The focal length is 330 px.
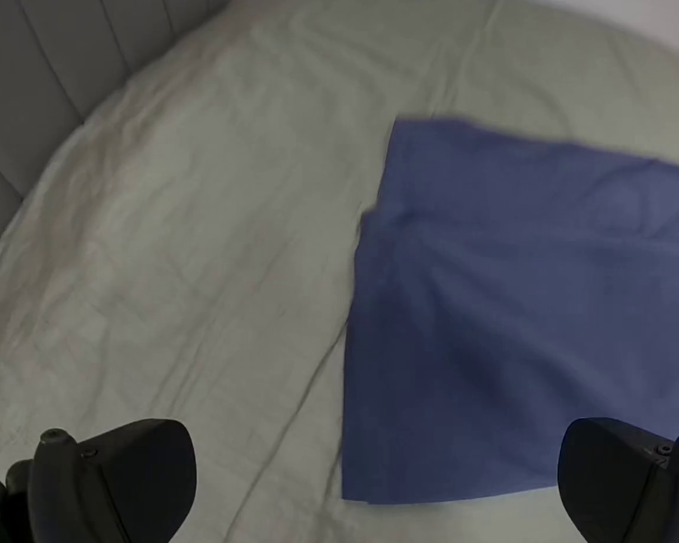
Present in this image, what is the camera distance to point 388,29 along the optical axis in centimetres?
43.4

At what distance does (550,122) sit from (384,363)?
31.3cm

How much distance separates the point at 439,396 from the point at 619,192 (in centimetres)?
25.6

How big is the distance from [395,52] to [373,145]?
21.2 centimetres

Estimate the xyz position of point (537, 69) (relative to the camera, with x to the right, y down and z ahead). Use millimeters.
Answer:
(268, -282, 351)

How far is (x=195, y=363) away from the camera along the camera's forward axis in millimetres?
213

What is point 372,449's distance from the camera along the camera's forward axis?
17.5cm

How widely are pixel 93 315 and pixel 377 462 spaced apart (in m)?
0.254

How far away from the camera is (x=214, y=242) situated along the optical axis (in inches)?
10.24

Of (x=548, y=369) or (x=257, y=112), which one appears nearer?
(x=548, y=369)

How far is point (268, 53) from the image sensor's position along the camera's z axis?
16.79 inches

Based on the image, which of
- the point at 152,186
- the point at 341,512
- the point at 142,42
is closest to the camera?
the point at 341,512

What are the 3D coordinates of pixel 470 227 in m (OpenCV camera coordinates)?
(0.098, -0.033, 0.236)

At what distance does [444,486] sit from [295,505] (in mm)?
86

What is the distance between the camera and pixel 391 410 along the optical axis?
184mm

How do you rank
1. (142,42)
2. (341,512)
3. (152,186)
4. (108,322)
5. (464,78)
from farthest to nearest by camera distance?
1. (142,42)
2. (464,78)
3. (152,186)
4. (108,322)
5. (341,512)

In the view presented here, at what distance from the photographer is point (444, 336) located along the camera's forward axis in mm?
201

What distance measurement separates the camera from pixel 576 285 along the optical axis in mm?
201

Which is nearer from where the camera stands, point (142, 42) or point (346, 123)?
point (346, 123)

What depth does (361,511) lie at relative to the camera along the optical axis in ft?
0.519

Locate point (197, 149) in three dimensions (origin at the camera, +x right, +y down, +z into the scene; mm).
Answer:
(-154, -128, 324)

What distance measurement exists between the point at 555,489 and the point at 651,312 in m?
0.153
